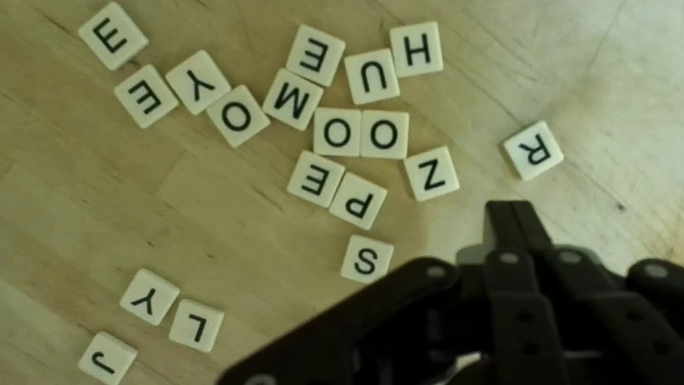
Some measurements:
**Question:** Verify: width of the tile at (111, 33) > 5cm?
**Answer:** No.

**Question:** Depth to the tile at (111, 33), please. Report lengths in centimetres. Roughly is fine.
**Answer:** 20cm.

